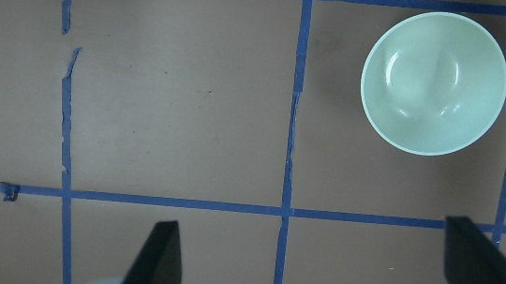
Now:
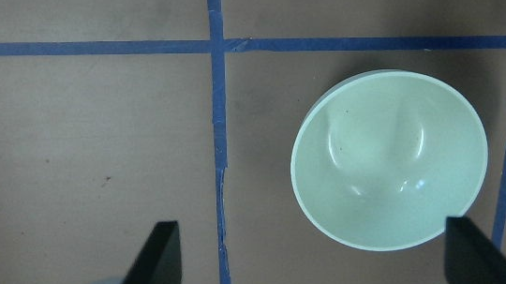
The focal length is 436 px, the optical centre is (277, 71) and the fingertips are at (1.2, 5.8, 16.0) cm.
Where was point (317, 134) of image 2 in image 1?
[377, 67]
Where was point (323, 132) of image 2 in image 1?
[381, 67]
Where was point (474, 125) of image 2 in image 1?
[499, 62]
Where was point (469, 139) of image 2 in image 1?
[494, 74]
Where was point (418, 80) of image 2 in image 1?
[459, 23]
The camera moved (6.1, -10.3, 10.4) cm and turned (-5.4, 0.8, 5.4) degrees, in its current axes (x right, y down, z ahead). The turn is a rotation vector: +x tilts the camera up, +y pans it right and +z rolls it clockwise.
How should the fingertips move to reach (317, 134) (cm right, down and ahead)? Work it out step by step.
In image 1: (377, 67)
Lens distortion: small
With the camera's turn undone = (377, 67) rotated by (5.4, -0.8, -5.4) degrees = (368, 17)
Disparity in y = 17 − 134 = -117 px
Pixels from centre = 17 − 71 = -54 px
Depth = (focal length × move down − pixels from centre × move ahead) ÷ disparity = (436 × (-10.3) − (-54) × 10.4) ÷ (-117) = (-4490.8 − (-561.6)) ÷ (-117) = -3929.2 ÷ (-117) = 33.6 cm
Right of the camera = (x − centre x) × depth ÷ focal length = (317 − 277) × 33.6 ÷ 436 = 3.1 cm
Down from the camera = (y − centre y) × depth ÷ focal length = (134 − 71) × 33.6 ÷ 436 = 4.9 cm
From the fingertips = (right, down, depth) − fingertips = (3.1, 4.9, 33.6) − (1.2, 5.8, 16.0) = (1.9, -0.9, 17.6) cm
Between the fingers? no
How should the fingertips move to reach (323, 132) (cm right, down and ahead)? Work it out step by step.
In image 1: (381, 67)
Lens distortion: small
With the camera's turn undone = (381, 67) rotated by (5.4, -0.8, -5.4) degrees = (372, 16)
Disparity in y = 16 − 132 = -116 px
Pixels from centre = 16 − 71 = -55 px
Depth = (focal length × move down − pixels from centre × move ahead) ÷ disparity = (436 × (-10.3) − (-55) × 10.4) ÷ (-116) = (-4490.8 − (-572)) ÷ (-116) = -3918.8 ÷ (-116) = 33.8 cm
Right of the camera = (x − centre x) × depth ÷ focal length = (323 − 277) × 33.8 ÷ 436 = 3.6 cm
Down from the camera = (y − centre y) × depth ÷ focal length = (132 − 71) × 33.8 ÷ 436 = 4.7 cm
From the fingertips = (right, down, depth) − fingertips = (3.6, 4.7, 33.8) − (1.2, 5.8, 16.0) = (2.4, -1.1, 17.8) cm
Between the fingers? no
